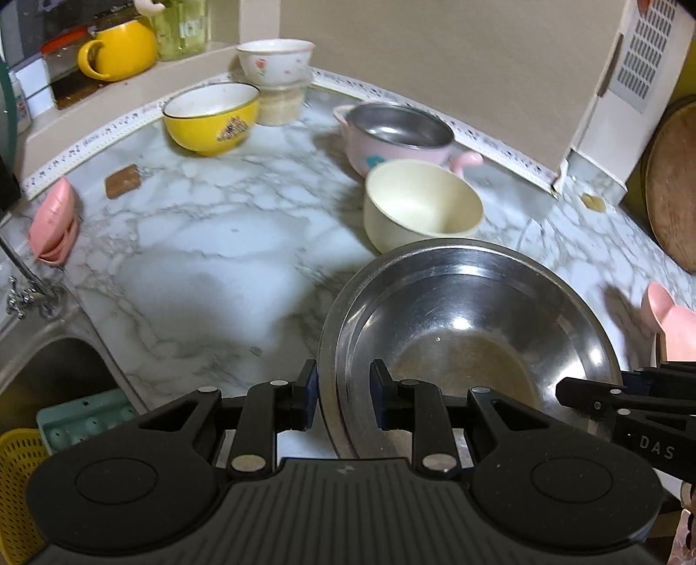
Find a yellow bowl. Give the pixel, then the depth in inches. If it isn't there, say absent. (213, 117), 12.4 inches
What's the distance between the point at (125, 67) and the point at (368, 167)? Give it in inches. 14.1
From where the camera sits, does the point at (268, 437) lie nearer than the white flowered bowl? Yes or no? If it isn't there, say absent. Yes
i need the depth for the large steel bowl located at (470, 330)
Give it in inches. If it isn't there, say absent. 7.9
